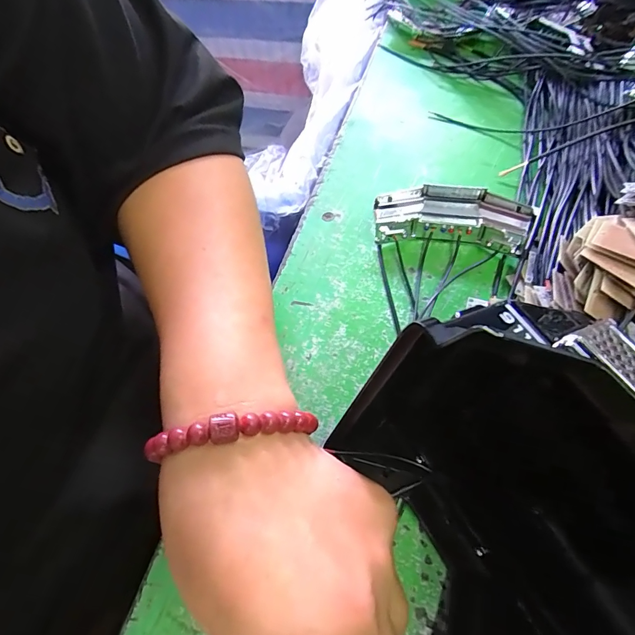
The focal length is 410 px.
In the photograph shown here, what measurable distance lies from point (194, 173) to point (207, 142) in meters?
0.023

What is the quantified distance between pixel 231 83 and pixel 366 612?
267mm

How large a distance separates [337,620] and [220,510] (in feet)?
0.160

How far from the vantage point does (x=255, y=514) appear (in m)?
0.136

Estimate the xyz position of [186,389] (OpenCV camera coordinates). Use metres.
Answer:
(-0.050, 0.027, 0.155)

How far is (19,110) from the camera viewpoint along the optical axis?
158 millimetres

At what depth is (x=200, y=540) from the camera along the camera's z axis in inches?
5.23

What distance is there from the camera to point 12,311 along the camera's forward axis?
15.3 cm

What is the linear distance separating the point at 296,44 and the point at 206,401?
0.876 metres

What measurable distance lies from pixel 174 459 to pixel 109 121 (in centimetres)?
15.5

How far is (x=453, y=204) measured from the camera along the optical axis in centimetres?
28.1

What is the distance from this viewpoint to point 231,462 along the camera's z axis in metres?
0.141

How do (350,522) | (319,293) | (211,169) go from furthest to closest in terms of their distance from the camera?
1. (319,293)
2. (211,169)
3. (350,522)

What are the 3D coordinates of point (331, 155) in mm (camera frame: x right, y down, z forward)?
(12, -138, 346)

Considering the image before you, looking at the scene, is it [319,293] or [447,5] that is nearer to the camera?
[319,293]

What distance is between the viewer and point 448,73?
38.6cm

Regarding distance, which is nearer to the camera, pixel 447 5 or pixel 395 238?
pixel 395 238

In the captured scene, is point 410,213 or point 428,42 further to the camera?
point 428,42

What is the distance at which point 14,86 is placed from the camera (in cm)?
15.6

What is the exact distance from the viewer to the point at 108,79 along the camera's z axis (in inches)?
7.05

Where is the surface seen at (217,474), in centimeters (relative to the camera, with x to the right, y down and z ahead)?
(-3.4, 5.4, 13.9)

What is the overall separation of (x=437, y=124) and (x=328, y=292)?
0.193m

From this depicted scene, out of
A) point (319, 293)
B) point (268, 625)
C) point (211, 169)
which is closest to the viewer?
point (268, 625)
